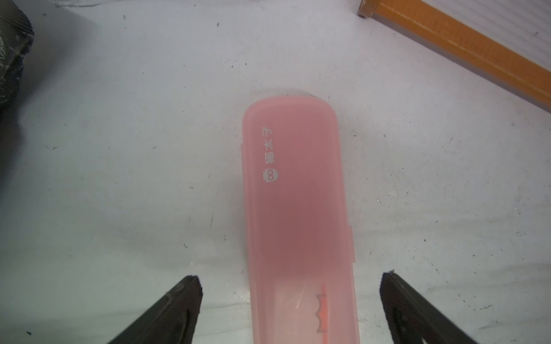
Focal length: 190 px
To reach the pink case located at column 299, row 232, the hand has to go right.
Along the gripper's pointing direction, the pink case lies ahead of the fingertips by 4.8 centimetres.
